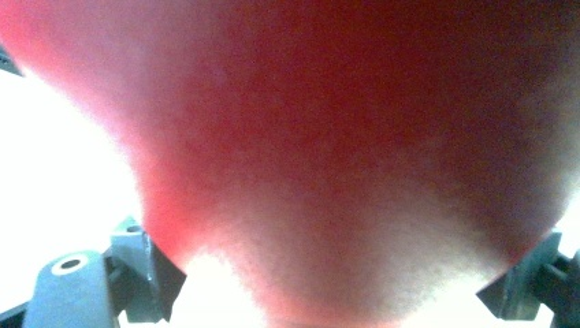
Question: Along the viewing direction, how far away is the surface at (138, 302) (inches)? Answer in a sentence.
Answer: In this image, the depth of the surface at (138, 302) is roughly 3.0 in.

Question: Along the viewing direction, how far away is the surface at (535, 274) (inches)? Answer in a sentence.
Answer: In this image, the depth of the surface at (535, 274) is roughly 2.7 in.

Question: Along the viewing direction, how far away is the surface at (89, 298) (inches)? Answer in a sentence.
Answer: In this image, the depth of the surface at (89, 298) is roughly 2.3 in.

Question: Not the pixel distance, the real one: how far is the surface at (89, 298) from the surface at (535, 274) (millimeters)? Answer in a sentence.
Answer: As the crow flies, the surface at (89, 298) to the surface at (535, 274) is 98 mm.

